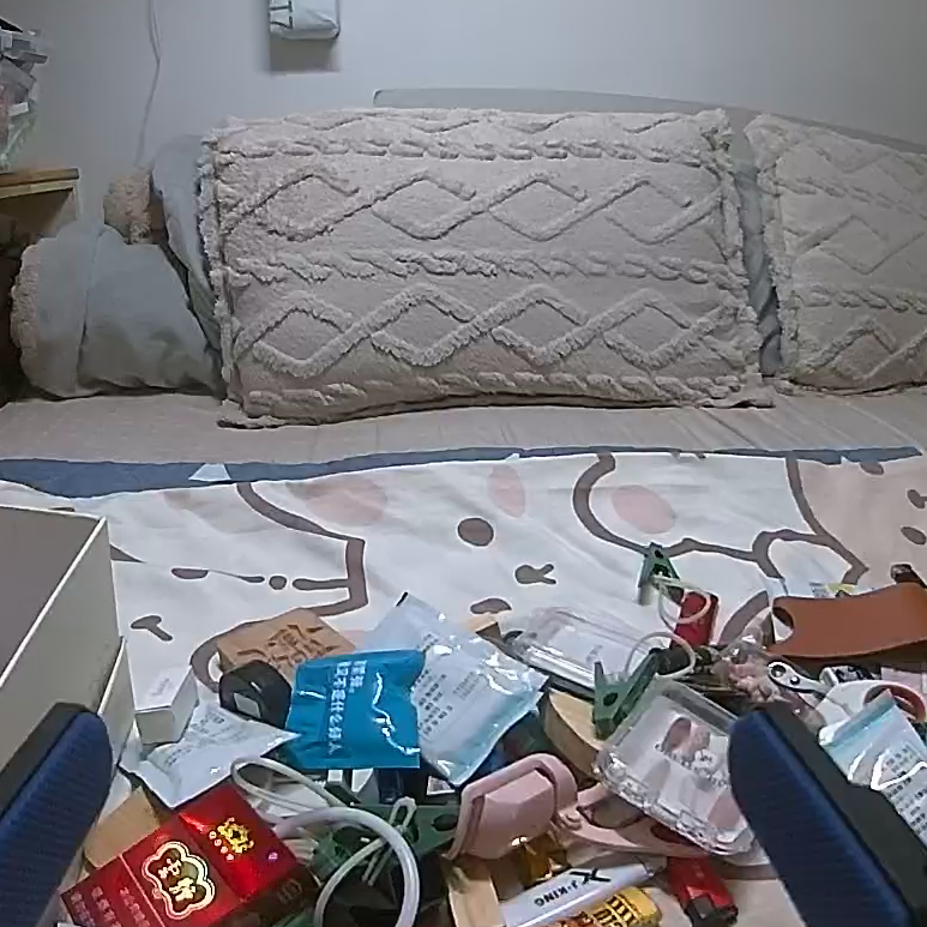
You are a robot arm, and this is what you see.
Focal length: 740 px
### Considering the gripper fingers open to 8 cm, is the blue pouch at pixel (350, 712) narrow enough to fit between them? Reply YES or NO.
YES.

### Assuming the red carton at pixel (211, 880) stays put, should the brown leather pouch at pixel (897, 620) be carried down or up in the picture to reach it?
Down.

### Tell me whether the brown leather pouch at pixel (897, 620) is left or right of the red carton at pixel (211, 880) in the image.
Right.

### Imagine sliding the red carton at pixel (211, 880) to where the blue pouch at pixel (350, 712) is: how far left/right, up/down and forward/back does it go, by the camera's axes? No need to be exact.
Right by 4 cm; up by 4 cm; forward by 9 cm.

